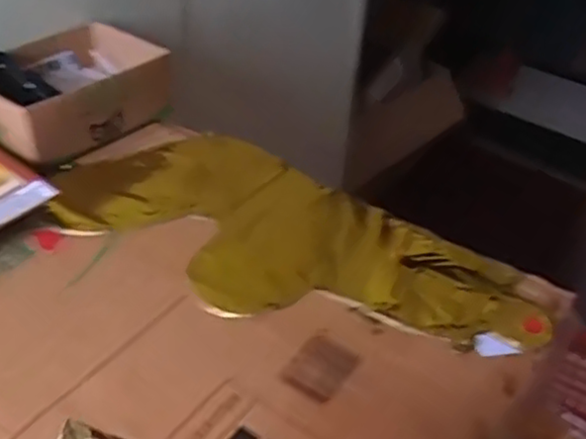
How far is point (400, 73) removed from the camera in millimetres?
2018

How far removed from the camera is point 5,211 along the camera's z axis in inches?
22.73

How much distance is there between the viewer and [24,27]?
0.837 metres

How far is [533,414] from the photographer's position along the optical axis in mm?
925

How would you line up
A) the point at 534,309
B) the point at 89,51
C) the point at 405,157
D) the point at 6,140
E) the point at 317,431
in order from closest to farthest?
the point at 317,431
the point at 534,309
the point at 6,140
the point at 89,51
the point at 405,157

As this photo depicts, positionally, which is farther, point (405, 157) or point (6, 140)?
point (405, 157)

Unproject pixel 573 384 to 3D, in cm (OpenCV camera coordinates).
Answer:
(39.4, 23.2, 98.4)

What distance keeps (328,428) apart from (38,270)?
10.71 inches

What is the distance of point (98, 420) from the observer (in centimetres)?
44.5

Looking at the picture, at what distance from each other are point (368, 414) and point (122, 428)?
0.540ft

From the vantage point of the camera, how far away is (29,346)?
1.646 feet

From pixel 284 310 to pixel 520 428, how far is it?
0.499 metres

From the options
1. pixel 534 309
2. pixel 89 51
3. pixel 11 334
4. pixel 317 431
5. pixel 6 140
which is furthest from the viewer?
pixel 89 51

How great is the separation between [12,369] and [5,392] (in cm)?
2.0

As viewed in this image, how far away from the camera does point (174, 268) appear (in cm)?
56.4

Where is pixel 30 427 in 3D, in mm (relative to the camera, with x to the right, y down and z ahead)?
(-168, 133, 440)

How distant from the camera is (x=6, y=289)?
1.789 ft

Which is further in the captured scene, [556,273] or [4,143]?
[556,273]

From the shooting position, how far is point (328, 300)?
1.812 ft

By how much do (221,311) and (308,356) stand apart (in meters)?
0.076

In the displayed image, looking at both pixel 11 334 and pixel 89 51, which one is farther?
pixel 89 51

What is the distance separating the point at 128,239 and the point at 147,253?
27 mm

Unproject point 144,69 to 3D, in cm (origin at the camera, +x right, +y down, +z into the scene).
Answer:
(-15.8, -15.9, 73.4)
